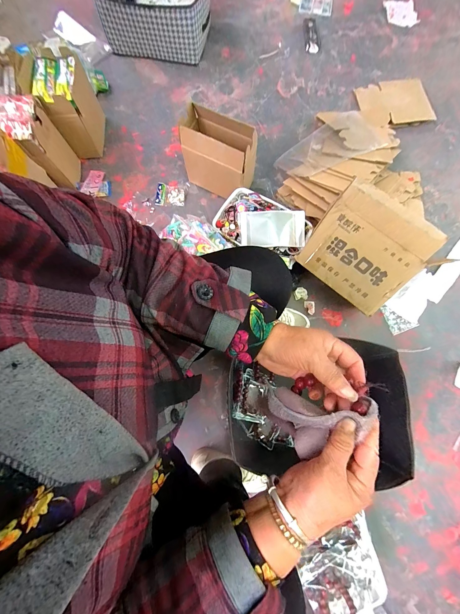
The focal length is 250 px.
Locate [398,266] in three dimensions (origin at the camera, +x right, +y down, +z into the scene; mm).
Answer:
(447, -107, 653)

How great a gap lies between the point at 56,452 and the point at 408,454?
0.70m

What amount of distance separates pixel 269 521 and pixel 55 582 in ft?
0.58

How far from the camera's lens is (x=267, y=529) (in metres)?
0.23

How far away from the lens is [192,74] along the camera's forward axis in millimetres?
1121

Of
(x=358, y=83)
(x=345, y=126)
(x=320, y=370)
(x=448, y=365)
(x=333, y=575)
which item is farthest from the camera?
(x=358, y=83)

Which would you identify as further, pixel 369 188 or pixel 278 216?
pixel 278 216

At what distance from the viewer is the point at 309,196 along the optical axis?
85.5cm

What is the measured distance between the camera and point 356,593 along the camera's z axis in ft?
1.74

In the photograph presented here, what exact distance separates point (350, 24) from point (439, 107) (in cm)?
60.6

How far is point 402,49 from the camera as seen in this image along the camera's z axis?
1.18 meters

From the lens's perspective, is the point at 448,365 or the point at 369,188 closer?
the point at 369,188

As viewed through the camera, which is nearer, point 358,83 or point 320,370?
point 320,370

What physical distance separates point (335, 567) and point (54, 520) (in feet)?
2.12

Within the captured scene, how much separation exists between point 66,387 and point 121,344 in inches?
2.71

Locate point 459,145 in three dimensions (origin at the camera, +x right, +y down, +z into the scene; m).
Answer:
(0.973, -0.686, 1.043)

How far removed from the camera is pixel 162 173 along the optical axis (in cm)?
96.7

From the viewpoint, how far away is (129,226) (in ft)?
0.91

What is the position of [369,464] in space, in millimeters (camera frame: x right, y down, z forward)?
(138, 156, 243)

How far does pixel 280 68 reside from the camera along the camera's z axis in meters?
1.10

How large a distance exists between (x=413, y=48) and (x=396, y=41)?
0.281 feet

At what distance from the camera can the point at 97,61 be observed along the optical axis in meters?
1.14

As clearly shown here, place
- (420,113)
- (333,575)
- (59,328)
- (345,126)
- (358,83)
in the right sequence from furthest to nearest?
(358,83)
(420,113)
(345,126)
(333,575)
(59,328)
